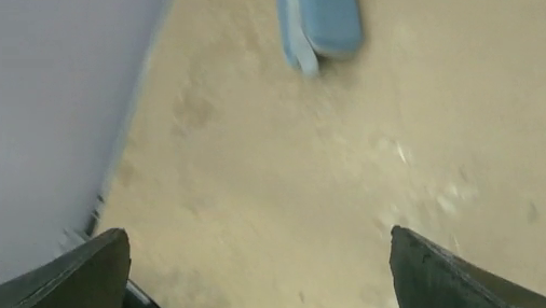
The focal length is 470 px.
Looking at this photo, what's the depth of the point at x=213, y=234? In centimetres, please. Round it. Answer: 66 cm
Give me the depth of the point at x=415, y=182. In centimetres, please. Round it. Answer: 50 cm
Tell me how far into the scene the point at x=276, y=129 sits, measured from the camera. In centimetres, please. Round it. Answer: 61 cm
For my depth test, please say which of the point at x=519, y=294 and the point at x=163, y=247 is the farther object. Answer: the point at x=163, y=247
